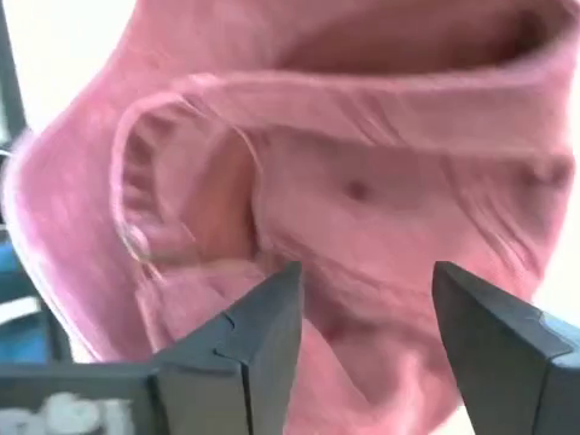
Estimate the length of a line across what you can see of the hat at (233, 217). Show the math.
Actual span ≈ 19.8 cm
Edges: (6, 217), (563, 217)
Apparent span = 563 - 6 = 557 px
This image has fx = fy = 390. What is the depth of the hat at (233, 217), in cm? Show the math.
Distance from the camera = focal length · actual span / apparent span = 390 · 19.8 / 557 = 13.9 cm
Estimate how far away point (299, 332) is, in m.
0.09
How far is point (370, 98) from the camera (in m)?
0.13
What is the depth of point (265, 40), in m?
0.14
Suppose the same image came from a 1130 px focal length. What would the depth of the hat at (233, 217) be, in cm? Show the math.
Distance from the camera = focal length · actual span / apparent span = 1130 · 19.8 / 557 = 40.2 cm
